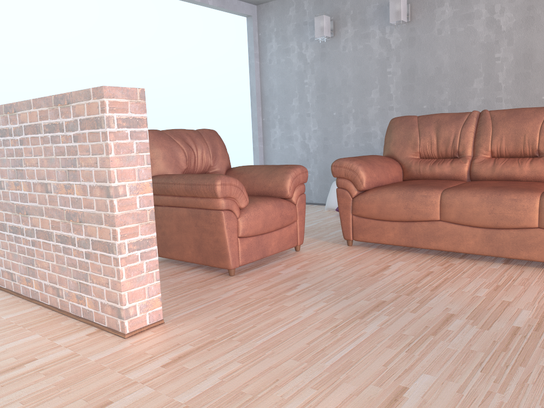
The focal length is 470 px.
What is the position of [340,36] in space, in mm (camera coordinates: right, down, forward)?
(762, -1850, 5216)

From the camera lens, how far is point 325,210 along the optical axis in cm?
526

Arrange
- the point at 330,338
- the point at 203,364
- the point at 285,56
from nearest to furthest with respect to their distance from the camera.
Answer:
the point at 203,364 → the point at 330,338 → the point at 285,56

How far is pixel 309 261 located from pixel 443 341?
1.35 m

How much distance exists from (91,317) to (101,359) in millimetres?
402

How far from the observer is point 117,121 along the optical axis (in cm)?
193

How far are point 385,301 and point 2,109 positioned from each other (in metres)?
2.20

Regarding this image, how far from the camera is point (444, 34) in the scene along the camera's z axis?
4.53 meters

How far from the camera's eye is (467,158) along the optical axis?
3.51 meters

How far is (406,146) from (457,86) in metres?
1.17

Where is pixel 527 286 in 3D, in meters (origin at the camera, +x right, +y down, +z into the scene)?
(1.33, 0.43, 2.46)

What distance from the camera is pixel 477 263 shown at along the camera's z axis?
2917mm

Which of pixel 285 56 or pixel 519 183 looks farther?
pixel 285 56

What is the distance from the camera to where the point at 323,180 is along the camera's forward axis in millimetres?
5612

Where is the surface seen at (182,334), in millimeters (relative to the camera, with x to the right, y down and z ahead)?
(-385, 563, 2027)

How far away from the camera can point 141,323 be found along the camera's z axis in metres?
2.08

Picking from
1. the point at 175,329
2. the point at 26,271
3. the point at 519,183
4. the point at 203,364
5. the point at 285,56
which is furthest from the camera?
the point at 285,56

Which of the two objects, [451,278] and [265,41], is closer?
[451,278]

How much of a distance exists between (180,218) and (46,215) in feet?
2.77

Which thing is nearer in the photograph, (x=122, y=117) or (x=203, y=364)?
(x=203, y=364)

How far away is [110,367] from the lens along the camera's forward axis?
176 cm

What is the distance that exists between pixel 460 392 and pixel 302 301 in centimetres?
100

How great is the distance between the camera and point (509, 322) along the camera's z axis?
201cm
